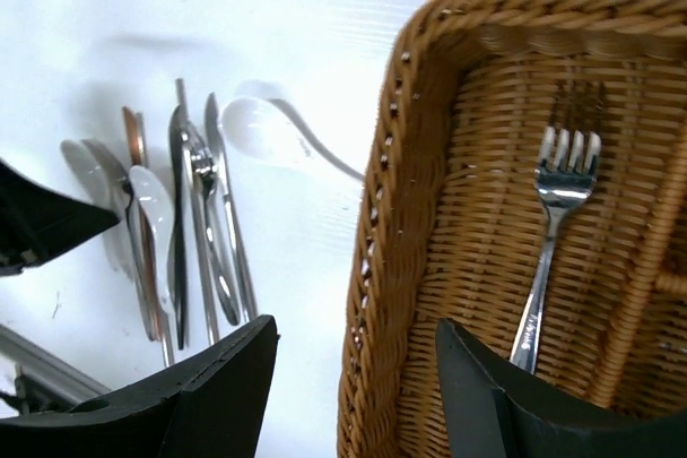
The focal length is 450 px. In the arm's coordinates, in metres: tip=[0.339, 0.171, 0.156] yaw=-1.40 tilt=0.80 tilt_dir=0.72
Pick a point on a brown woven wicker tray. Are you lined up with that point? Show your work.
Brown woven wicker tray: pixel (450, 232)
Where the gripper would land if lowered vertically: (466, 260)
Offset right in the image ~ -0.010 m
Offset up in the image ~ 0.016 m
Image right, in the arm's axes = (cos(yaw), sin(yaw)) = (cos(-1.40), sin(-1.40)) = (0.170, -0.985)
Image up, in the arm's axes = (-sin(yaw), cos(yaw)) = (0.985, 0.170)
Move = offset right * image right + offset up * image up = -0.010 * (0.170, -0.985) + 0.016 * (0.985, 0.170) = (0.014, 0.013) m
Target = tip + move = (0.339, 0.171) + (0.014, 0.013) = (0.353, 0.184) m
Length of the move = sqrt(0.014**2 + 0.013**2) = 0.019 m
Lined up (within 0.02 m)? 0.019 < 0.02, so yes
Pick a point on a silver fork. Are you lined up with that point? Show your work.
Silver fork: pixel (563, 180)
Where the gripper would land if lowered vertically: (466, 260)
Offset right in the image ~ 0.050 m
Offset up in the image ~ 0.046 m
Image right, in the arm's axes = (cos(yaw), sin(yaw)) = (cos(-1.40), sin(-1.40)) = (0.170, -0.985)
Image up, in the arm's axes = (-sin(yaw), cos(yaw)) = (0.985, 0.170)
Move = offset right * image right + offset up * image up = 0.050 * (0.170, -0.985) + 0.046 * (0.985, 0.170) = (0.054, -0.041) m
Target = tip + move = (0.339, 0.171) + (0.054, -0.041) = (0.393, 0.130) m
Length of the move = sqrt(0.054**2 + (-0.041)**2) = 0.068 m
Lined up (within 0.02 m)? 0.068 >= 0.02, so no
